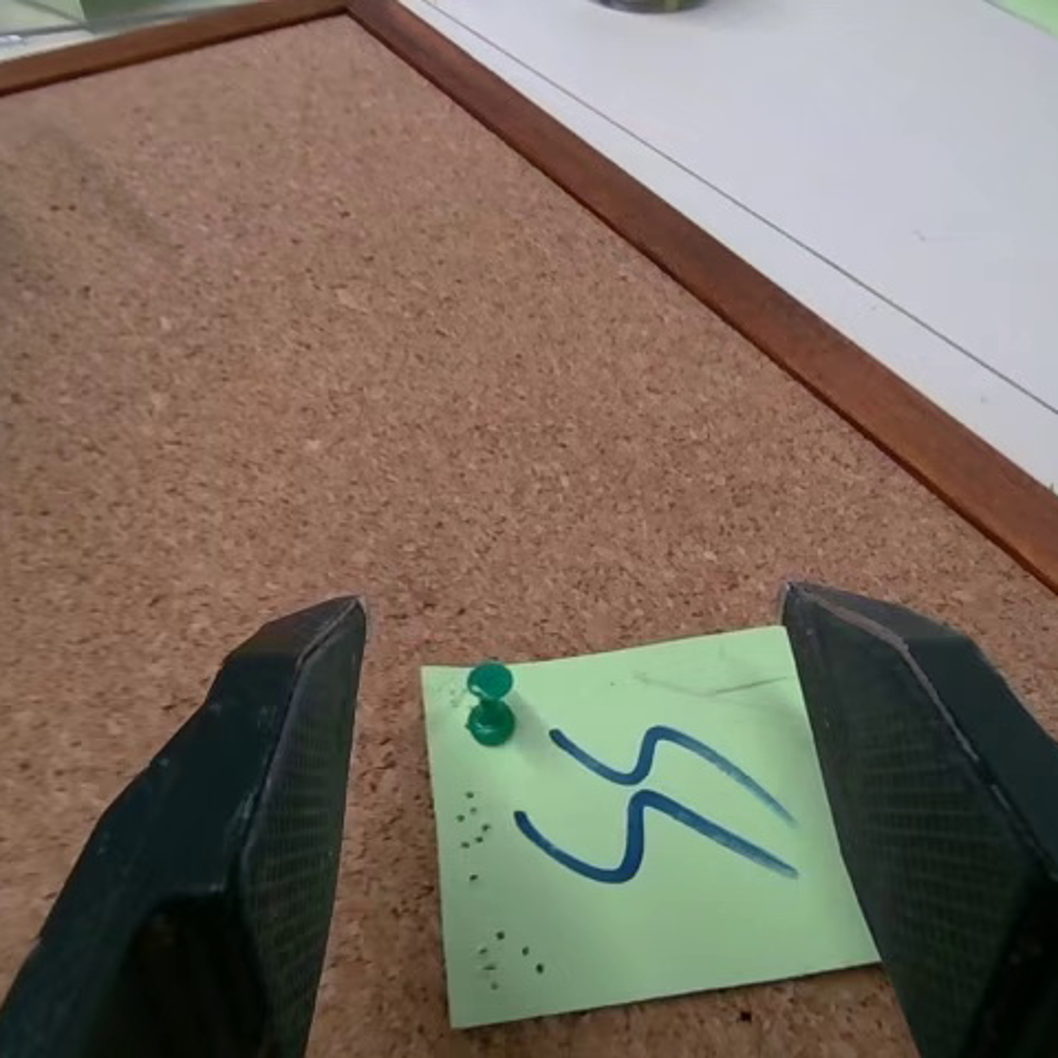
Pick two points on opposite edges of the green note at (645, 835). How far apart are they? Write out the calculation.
Physical size ≈ 5.1 cm
Opposite edges: (624, 650), (665, 996)
Size in pixels = √((665 − 624)² + (996 − 650)²) = 348 px
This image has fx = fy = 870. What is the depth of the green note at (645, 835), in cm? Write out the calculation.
Distance from the camera = focal length × physical size ÷ size in pixels = 870 × 5.1 ÷ 348 = 12.8 cm
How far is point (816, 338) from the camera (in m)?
0.19
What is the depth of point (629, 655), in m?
0.14
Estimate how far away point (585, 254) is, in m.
0.21
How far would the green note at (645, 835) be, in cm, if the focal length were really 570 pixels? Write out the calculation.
Distance from the camera = focal length × physical size ÷ size in pixels = 570 × 5.1 ÷ 348 = 8.4 cm
